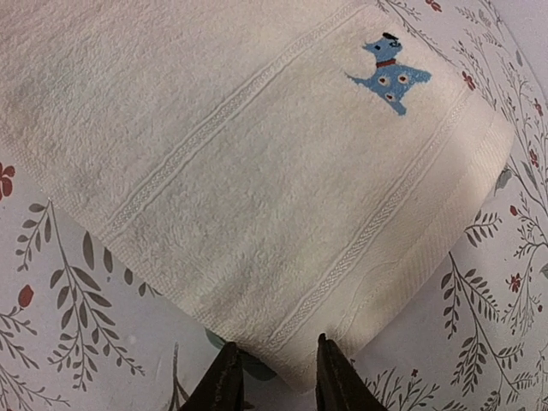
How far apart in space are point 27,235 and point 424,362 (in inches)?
7.10

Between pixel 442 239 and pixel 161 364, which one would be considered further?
pixel 442 239

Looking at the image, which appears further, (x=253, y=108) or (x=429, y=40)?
(x=429, y=40)

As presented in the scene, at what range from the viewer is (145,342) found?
0.289 feet

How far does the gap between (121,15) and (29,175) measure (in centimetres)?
7.9

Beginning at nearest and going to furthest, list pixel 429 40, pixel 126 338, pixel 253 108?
pixel 126 338 → pixel 253 108 → pixel 429 40

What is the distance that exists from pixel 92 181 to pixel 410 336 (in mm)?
146

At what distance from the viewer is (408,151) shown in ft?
0.387

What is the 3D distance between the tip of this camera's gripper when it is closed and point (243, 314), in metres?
0.019

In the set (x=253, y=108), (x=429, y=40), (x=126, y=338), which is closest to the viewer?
(x=126, y=338)

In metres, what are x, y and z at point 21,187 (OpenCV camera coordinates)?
(-0.100, -0.006, 0.084)

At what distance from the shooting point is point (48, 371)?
0.075m

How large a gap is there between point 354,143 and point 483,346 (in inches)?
5.47

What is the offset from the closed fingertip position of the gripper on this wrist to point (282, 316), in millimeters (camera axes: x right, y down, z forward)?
(1, -12, 6)

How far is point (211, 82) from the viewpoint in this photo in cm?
10.5

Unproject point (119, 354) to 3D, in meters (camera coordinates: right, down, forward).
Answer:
(-0.056, 0.054, 0.085)

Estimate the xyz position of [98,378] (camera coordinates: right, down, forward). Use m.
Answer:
(-0.066, 0.065, 0.080)

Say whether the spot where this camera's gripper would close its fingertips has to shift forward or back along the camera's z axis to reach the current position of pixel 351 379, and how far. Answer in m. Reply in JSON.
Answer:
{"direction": "back", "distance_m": 0.028}

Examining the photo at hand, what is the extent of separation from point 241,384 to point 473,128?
0.160 m

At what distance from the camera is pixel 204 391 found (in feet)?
0.204

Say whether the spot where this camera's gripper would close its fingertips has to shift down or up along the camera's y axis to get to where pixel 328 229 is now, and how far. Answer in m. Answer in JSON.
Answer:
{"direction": "up", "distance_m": 0.042}

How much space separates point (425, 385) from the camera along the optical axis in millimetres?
112

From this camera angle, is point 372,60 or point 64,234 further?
point 372,60

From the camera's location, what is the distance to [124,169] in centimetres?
9.4

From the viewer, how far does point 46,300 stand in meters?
0.081

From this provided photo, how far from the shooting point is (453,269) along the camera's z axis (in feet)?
0.413
